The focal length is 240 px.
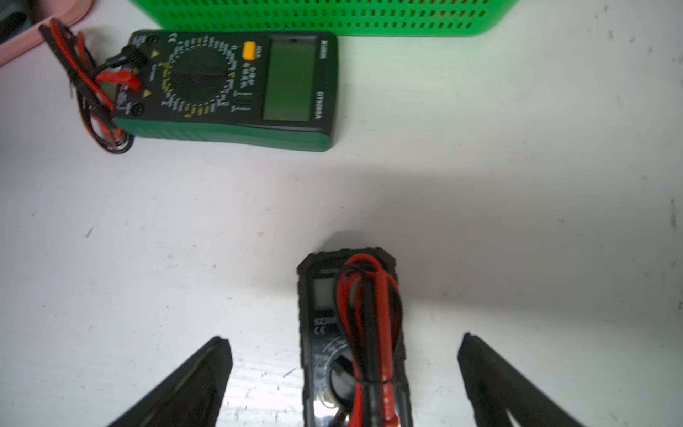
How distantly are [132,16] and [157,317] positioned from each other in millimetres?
251

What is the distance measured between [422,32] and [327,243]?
0.598 feet

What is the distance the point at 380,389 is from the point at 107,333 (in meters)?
0.200

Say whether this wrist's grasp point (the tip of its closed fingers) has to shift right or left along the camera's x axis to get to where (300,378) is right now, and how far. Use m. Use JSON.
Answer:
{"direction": "left", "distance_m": 0.031}

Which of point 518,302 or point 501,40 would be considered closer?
point 518,302

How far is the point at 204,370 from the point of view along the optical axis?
0.084m

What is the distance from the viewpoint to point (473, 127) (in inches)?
7.68

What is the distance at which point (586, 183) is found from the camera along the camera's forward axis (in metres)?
0.186

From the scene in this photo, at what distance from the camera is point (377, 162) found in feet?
0.632

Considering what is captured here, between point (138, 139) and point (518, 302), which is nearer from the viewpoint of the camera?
point (518, 302)

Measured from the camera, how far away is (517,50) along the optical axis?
205 mm

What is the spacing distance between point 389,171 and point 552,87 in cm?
15.3

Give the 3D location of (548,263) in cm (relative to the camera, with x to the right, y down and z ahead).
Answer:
(15.2, 3.6, 17.7)

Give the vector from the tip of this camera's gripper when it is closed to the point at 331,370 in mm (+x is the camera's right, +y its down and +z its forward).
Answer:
(-8, 38, 49)

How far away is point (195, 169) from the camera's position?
0.640 feet

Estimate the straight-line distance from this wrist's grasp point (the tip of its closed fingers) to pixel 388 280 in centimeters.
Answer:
5.5

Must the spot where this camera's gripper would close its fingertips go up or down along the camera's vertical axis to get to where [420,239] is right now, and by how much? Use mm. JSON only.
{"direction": "up", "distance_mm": 31}

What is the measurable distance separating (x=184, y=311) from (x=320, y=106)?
17.3 centimetres

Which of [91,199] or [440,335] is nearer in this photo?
[440,335]

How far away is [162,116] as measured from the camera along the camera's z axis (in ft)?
0.575

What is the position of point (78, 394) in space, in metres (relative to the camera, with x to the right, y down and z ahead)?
(-0.189, 0.122, 0.171)

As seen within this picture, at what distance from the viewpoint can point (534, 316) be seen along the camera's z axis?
172 millimetres

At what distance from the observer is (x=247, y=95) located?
0.175m

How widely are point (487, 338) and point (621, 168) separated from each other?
0.165 metres

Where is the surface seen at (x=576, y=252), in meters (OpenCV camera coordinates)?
(0.174, 0.028, 0.178)
